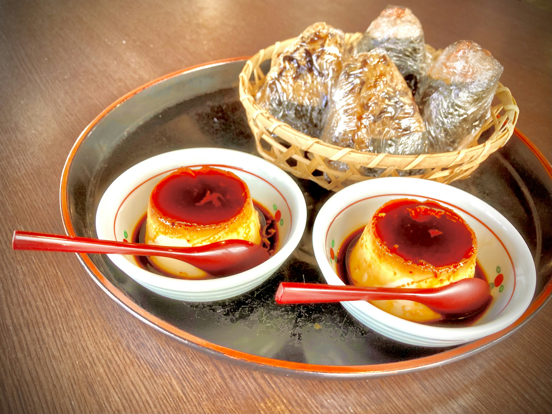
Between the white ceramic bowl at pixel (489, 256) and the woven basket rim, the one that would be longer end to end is the woven basket rim.
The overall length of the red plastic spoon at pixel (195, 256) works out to 14.4cm.
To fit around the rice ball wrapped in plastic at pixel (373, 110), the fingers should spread 7.4cm.
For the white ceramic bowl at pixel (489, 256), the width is 10.0cm.
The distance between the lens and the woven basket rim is 29.2cm.
